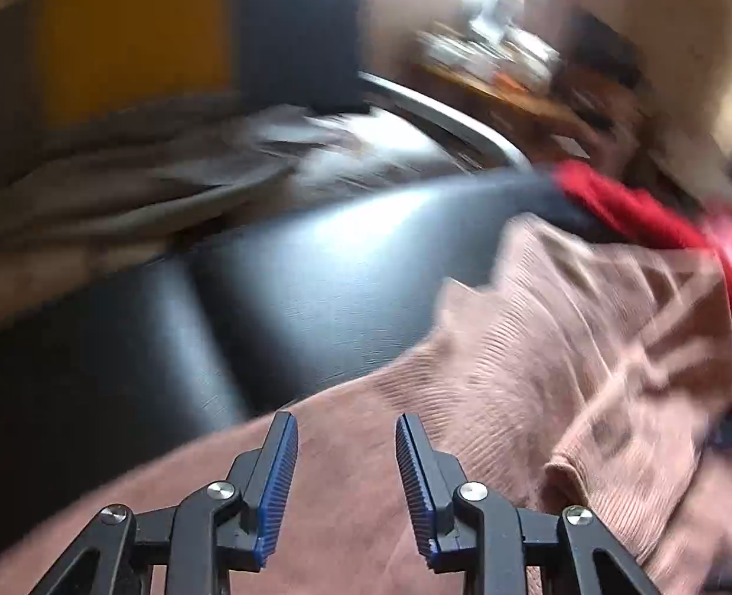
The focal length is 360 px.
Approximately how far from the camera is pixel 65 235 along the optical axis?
14.08 inches

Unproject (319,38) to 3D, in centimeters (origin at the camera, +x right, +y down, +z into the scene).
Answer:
(-8.9, -56.0, 63.3)

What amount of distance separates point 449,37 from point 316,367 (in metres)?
1.36

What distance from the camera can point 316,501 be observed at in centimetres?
16.3

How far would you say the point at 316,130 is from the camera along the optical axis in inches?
24.64

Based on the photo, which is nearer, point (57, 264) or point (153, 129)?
point (57, 264)

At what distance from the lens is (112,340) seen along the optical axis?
0.717ft

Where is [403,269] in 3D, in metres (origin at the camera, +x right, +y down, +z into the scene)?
(0.033, -0.025, 0.315)

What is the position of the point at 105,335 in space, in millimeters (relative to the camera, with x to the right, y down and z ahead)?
(-193, 25, 219)

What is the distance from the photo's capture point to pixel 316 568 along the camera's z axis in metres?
0.14

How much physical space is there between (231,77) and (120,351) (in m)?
0.59

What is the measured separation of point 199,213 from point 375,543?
1.454 ft

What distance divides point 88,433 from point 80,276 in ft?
0.92

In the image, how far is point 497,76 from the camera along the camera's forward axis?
41.29 inches

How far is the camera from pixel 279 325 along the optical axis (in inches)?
9.99

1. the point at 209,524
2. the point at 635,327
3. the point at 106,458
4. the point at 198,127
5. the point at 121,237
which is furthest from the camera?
the point at 198,127

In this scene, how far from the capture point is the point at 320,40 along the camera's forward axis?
2.090ft

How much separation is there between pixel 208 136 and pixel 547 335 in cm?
58.7

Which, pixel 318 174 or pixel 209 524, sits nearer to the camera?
pixel 209 524

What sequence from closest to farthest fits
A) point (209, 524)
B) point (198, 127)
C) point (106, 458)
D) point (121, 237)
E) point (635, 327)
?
point (209, 524)
point (106, 458)
point (635, 327)
point (121, 237)
point (198, 127)

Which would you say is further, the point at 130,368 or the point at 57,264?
the point at 57,264

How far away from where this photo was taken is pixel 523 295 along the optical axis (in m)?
0.25
